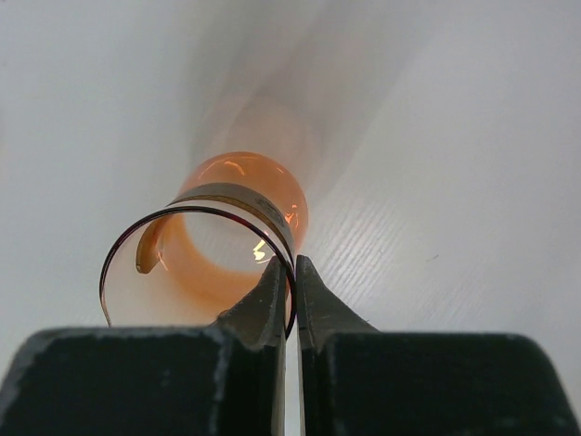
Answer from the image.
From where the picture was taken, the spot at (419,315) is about 30 cm away.
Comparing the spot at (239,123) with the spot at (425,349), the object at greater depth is the spot at (239,123).
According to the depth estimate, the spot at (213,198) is 16 cm from the camera.
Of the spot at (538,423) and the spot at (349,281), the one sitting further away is the spot at (349,281).
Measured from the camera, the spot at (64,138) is 28 cm away.
